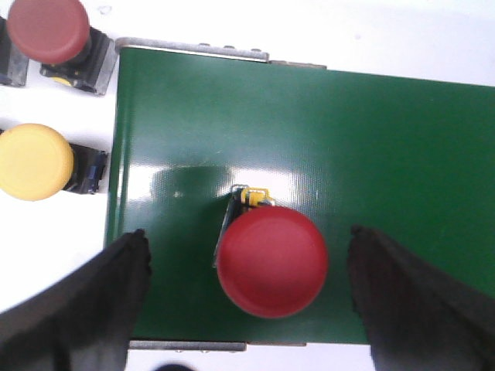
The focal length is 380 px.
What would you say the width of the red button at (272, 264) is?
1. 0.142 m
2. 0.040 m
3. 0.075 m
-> 2
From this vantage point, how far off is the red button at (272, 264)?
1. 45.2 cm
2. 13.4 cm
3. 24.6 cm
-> 2
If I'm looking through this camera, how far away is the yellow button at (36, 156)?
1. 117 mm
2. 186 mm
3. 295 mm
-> 2
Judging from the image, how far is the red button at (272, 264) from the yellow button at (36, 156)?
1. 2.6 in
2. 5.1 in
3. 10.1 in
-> 2
